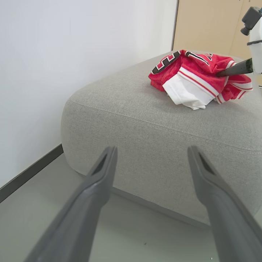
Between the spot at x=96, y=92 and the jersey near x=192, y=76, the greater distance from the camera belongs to the spot at x=96, y=92.
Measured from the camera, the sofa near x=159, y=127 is 362 millimeters away.
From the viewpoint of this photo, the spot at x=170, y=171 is 365 millimeters away.
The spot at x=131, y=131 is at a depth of 384 millimeters.
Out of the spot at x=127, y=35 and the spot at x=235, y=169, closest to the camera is the spot at x=235, y=169.
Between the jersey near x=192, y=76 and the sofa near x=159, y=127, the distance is 126 millimeters.
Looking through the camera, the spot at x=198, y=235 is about 475 millimeters away.
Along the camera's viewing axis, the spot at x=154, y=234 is 485 millimeters out.
